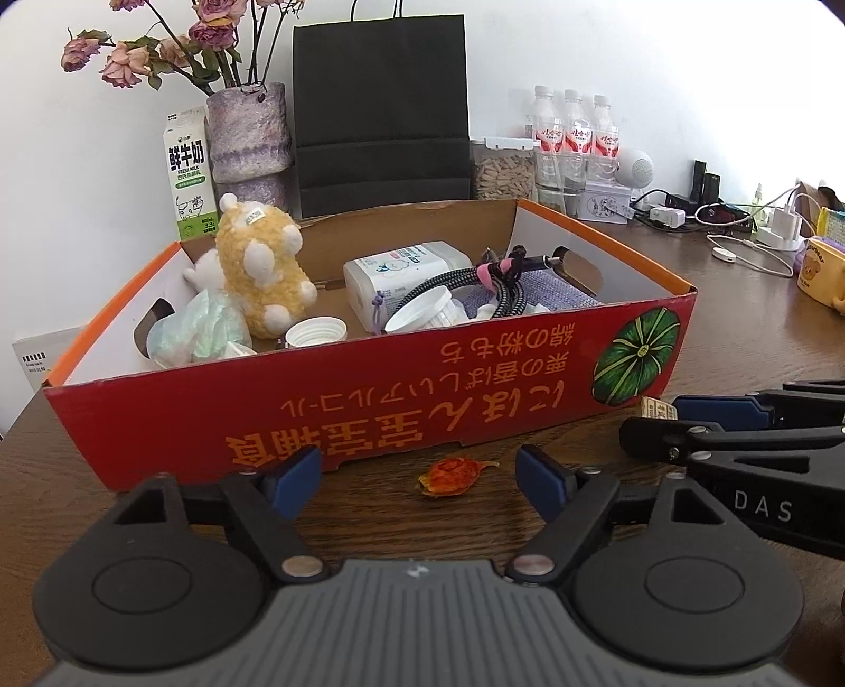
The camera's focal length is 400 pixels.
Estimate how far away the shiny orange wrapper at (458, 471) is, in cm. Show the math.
True size ~ 1.6 cm
Edge pixels: (457, 457), (460, 494)
Apparent size = sqrt((460 - 457)**2 + (494 - 457)**2) = 37 px
Distance from the camera = focal length * true size / apparent size = 400 * 1.6 / 37 = 17.3 cm
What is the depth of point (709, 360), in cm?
24.0
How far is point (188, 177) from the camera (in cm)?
50.7
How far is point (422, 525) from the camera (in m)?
0.154
